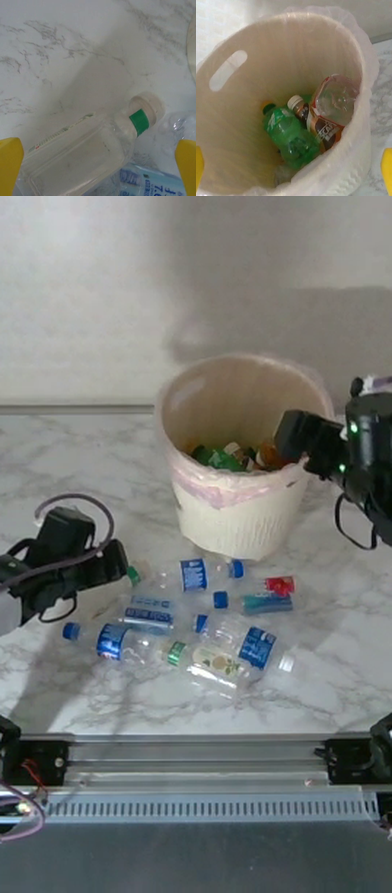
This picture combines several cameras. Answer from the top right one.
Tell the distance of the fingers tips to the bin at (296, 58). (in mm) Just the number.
297
